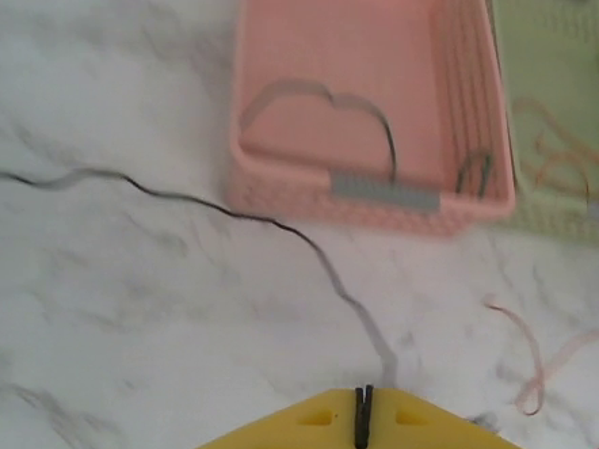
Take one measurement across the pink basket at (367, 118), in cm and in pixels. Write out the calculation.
True span ≈ 22.0 cm
Edges: (235, 83), (500, 83)
Span in pixels = 500 − 235 = 265 px
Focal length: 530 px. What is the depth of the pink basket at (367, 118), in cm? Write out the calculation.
Depth = focal length × true span / span in pixels = 530 × 22.0 / 265 = 44.0 cm
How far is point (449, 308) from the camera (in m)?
0.43
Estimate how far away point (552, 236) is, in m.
0.49
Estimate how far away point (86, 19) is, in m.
0.41
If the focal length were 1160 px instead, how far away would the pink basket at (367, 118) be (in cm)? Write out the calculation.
Depth = focal length × true span / span in pixels = 1160 × 22.0 / 265 = 96.3 cm
